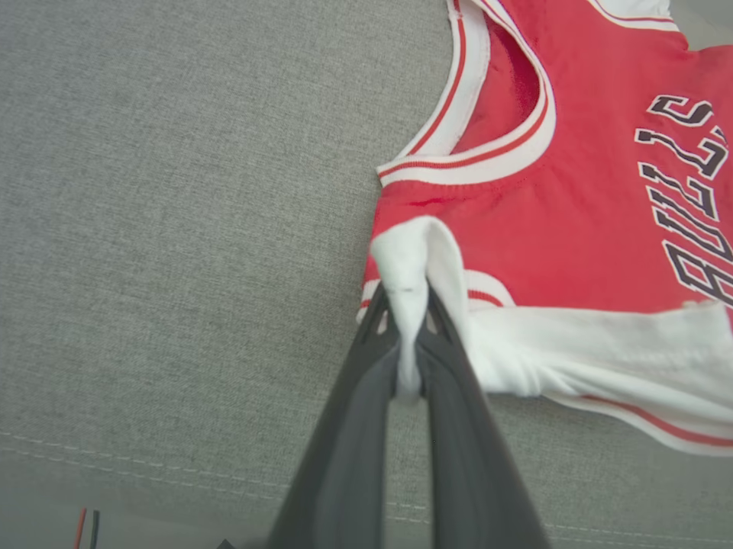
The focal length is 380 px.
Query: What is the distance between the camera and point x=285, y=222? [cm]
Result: 17.1 cm.
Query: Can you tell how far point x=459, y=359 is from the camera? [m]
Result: 0.074 m.
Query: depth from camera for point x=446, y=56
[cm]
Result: 21.5 cm.
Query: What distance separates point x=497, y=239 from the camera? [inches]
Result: 6.9 in.
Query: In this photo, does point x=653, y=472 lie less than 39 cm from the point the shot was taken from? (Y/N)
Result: Y.
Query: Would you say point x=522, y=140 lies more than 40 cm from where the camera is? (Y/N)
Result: N.
